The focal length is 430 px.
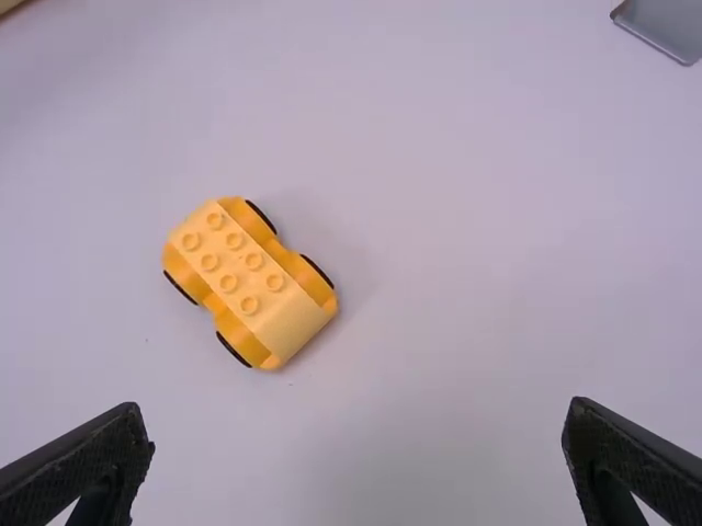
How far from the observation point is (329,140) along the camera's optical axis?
0.278 metres

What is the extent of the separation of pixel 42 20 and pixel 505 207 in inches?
15.12

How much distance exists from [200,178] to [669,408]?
0.291 m

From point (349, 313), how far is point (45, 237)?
0.660 ft

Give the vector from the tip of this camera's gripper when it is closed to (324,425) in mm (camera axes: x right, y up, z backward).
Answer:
(-15, -45, -123)

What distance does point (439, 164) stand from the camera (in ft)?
0.871

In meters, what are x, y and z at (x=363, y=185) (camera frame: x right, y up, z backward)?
(0.007, 0.051, -0.264)

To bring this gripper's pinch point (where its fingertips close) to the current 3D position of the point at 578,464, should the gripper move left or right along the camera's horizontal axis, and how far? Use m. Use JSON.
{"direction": "right", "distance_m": 0.046}

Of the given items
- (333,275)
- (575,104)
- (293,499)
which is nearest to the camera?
(293,499)

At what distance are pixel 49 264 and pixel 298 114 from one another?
18.3cm

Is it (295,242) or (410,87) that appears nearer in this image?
(295,242)

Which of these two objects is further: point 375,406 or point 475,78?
point 475,78

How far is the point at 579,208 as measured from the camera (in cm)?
24.8

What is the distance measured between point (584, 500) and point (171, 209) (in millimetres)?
258

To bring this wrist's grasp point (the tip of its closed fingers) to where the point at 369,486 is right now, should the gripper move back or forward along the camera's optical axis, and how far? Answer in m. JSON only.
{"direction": "forward", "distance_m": 0.112}

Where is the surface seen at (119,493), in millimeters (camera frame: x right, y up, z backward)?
(-47, -45, -85)

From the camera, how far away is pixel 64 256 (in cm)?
26.5

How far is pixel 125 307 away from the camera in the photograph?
25.0 centimetres

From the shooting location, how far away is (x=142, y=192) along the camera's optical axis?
10.88 inches

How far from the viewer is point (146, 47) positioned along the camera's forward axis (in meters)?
0.321

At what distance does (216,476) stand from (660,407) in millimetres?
222

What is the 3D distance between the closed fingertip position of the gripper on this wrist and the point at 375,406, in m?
0.130

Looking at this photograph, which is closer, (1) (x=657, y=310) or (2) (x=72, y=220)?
(1) (x=657, y=310)

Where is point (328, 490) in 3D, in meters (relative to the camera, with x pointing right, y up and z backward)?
(-0.012, -0.108, -0.208)

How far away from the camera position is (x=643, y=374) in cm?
21.4

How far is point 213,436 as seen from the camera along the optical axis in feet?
0.724

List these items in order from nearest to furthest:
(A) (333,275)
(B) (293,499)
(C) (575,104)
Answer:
(B) (293,499)
(A) (333,275)
(C) (575,104)
